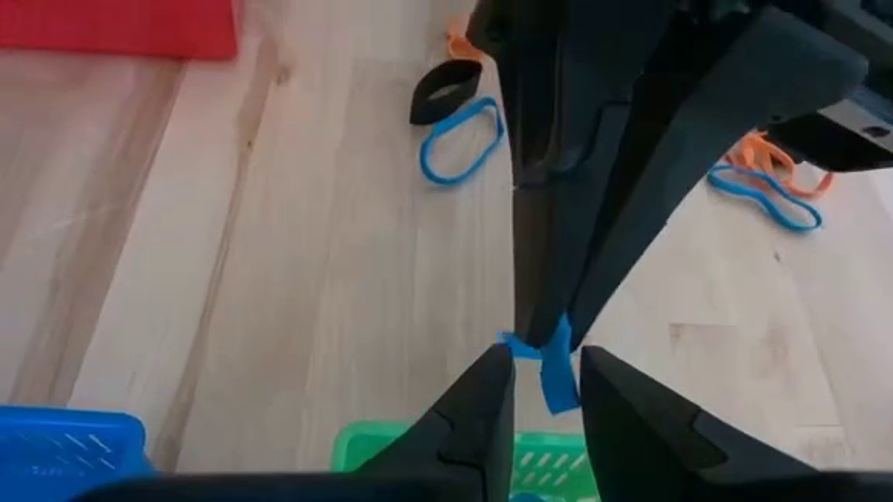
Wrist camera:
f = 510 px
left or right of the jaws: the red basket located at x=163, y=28 The answer is left.
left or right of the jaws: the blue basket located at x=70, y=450 The answer is left.
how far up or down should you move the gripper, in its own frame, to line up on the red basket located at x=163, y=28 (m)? Go 0.089 meters up.
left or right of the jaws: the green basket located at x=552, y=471 The answer is right.
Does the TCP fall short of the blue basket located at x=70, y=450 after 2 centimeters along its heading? yes
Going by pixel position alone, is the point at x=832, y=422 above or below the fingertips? In the image, the point at x=832, y=422 is below the fingertips.
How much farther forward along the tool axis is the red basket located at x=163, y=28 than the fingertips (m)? 0.212 meters.
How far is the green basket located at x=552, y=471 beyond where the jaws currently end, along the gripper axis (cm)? About 6.9 centimeters.
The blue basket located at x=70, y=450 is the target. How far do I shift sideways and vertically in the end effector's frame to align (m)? Move 0.161 meters left and 0.062 meters down.
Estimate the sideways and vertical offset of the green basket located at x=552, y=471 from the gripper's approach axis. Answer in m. Go 0.011 meters right and 0.090 meters down.
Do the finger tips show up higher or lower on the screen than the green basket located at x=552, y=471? The finger tips are higher in the 2D image.
